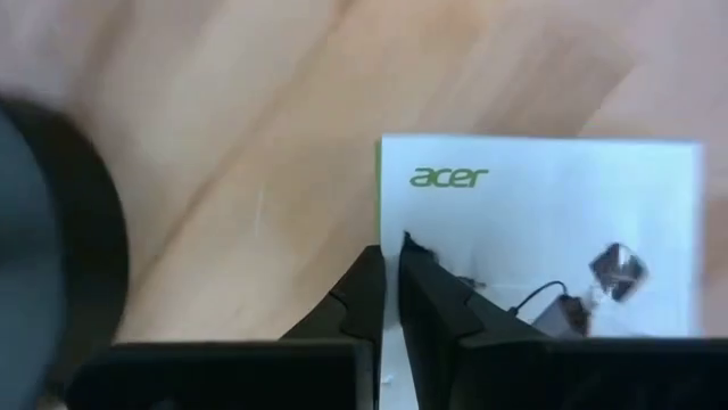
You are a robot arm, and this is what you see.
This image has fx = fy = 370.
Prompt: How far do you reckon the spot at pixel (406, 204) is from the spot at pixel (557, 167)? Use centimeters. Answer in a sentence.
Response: The actual distance between the spot at pixel (406, 204) and the spot at pixel (557, 167) is close to 4.2 cm.

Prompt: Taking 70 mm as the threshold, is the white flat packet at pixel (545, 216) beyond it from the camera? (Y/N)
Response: Y

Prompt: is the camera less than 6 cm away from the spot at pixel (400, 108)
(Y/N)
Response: N

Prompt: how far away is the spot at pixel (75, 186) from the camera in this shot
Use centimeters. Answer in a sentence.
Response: The z-distance from the camera to the spot at pixel (75, 186) is 13.8 cm.

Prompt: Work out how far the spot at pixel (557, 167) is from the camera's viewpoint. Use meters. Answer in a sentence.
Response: The spot at pixel (557, 167) is at a depth of 0.101 m.

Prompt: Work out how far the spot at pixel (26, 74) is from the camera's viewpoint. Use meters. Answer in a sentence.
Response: The depth of the spot at pixel (26, 74) is 0.164 m.

